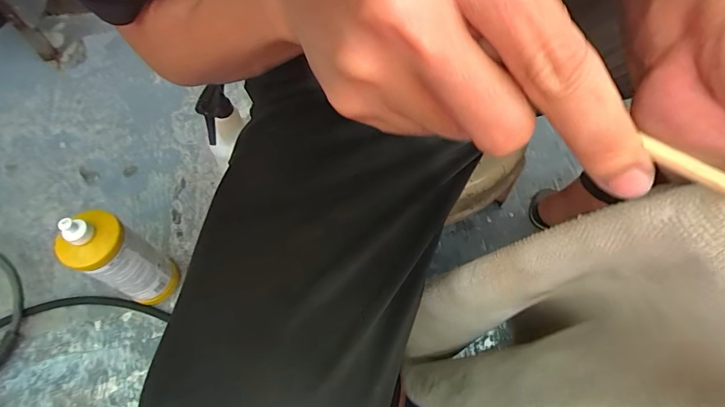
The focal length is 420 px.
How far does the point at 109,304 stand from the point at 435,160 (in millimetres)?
641

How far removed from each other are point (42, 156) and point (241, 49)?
0.816 meters

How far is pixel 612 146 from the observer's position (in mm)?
127

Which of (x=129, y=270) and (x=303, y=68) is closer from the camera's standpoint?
(x=303, y=68)

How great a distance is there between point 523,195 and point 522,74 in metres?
0.720

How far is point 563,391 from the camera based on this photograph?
0.660 ft

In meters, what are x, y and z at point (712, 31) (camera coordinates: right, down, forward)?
(0.113, -0.056, 0.135)

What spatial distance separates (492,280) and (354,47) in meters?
0.144

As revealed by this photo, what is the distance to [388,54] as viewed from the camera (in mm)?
130

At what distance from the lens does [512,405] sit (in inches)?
8.70

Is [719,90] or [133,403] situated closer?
[719,90]

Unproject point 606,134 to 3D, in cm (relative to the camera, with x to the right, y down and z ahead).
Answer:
(7.4, -2.1, 12.7)

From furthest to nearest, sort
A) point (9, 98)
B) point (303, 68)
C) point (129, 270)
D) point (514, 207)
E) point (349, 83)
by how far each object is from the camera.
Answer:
point (9, 98) > point (514, 207) > point (129, 270) > point (303, 68) > point (349, 83)

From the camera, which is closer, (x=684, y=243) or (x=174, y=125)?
(x=684, y=243)

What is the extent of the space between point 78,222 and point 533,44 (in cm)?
59.6

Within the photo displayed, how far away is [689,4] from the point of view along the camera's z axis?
14.8 cm

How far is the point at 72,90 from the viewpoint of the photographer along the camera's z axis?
89.9 cm

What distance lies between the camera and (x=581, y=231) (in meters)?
0.167

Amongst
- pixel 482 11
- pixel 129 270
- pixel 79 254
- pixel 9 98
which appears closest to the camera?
pixel 482 11

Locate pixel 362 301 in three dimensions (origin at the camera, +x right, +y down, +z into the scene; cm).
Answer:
(0.0, 4.8, 20.3)

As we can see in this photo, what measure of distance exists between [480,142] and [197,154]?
791 mm

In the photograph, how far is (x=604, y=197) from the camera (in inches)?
25.10

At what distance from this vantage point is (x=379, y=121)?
16.3 cm
